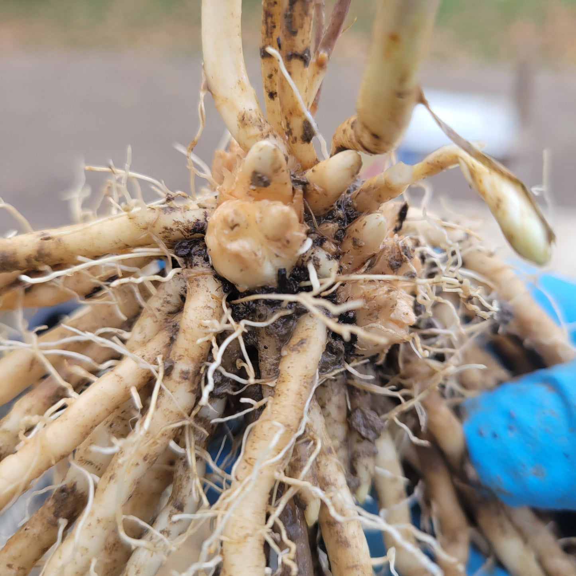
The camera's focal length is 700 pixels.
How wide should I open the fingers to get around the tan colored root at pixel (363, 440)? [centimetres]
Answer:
~0.5 cm.
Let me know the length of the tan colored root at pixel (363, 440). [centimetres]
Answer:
~1.7 cm.
